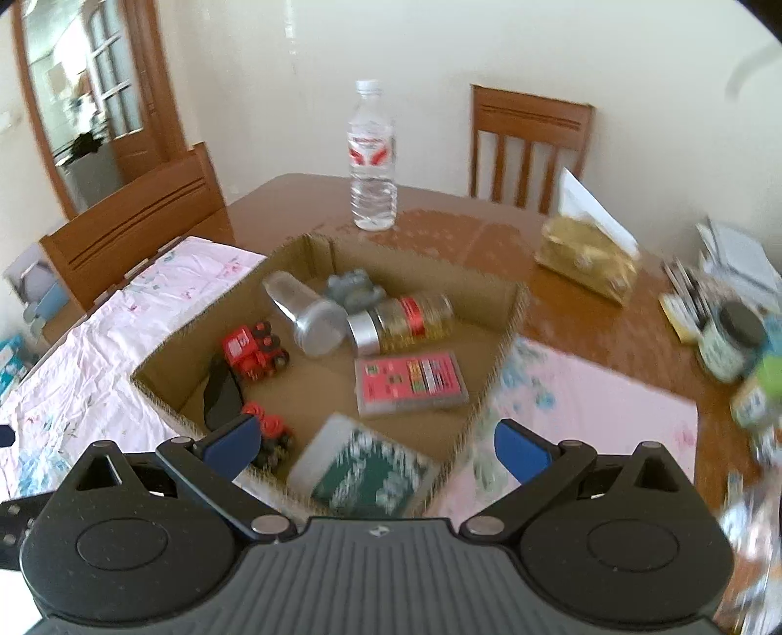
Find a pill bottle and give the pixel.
column 400, row 323

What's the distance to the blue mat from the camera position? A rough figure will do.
no blue mat in view

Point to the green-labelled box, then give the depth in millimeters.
column 366, row 469, 212 millimetres

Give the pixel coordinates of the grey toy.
column 354, row 288

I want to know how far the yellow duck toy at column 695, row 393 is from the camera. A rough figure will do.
not found

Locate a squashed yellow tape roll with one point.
not found

